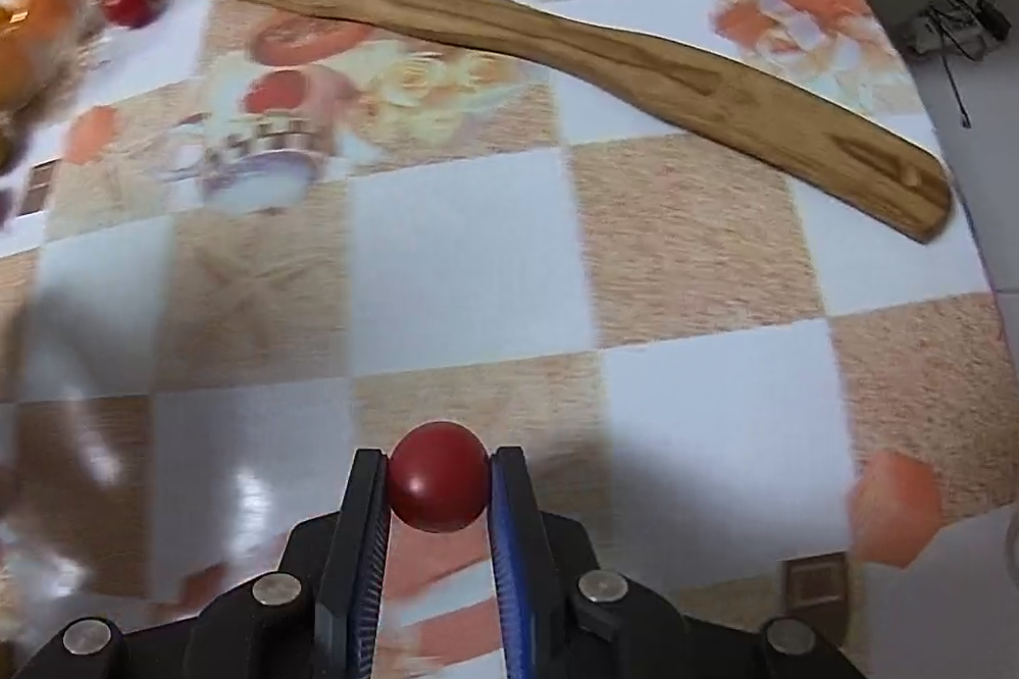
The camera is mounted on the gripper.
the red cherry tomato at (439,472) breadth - 0.018m
